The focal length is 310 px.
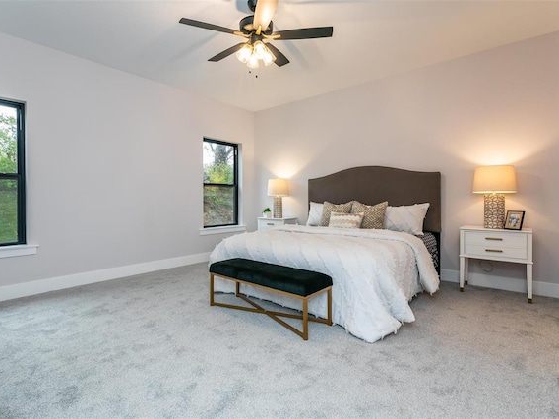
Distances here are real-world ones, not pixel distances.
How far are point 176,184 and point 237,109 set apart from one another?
1.89m

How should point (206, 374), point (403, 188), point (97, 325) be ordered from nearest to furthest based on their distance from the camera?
point (206, 374)
point (97, 325)
point (403, 188)

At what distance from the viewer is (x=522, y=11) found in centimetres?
283

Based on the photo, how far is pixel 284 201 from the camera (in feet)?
18.3

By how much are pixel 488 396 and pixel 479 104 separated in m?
3.25

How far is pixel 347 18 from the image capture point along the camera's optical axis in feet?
9.44

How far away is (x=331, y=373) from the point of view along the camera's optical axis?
1809mm

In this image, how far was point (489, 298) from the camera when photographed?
320 centimetres

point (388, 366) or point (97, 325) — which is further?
point (97, 325)

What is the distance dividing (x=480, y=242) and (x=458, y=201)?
677 mm

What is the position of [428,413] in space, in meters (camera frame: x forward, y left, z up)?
(1.48, -0.71, -0.97)

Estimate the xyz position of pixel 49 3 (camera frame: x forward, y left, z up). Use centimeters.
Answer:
(260, 201, 180)

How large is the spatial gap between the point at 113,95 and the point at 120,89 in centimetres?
13

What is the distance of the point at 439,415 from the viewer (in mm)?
1465

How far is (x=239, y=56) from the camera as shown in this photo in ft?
8.85

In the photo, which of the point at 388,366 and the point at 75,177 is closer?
the point at 388,366

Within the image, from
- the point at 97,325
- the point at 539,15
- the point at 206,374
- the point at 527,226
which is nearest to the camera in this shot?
the point at 206,374

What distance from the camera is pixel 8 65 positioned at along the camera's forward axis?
3.07 meters

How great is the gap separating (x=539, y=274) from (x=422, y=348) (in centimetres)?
217

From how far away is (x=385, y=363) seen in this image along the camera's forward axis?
1923 millimetres

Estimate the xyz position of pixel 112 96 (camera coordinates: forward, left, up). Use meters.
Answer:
(3.89, 2.17, 1.46)

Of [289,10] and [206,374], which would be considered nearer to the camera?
[206,374]

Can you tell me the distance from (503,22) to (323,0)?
71.2 inches
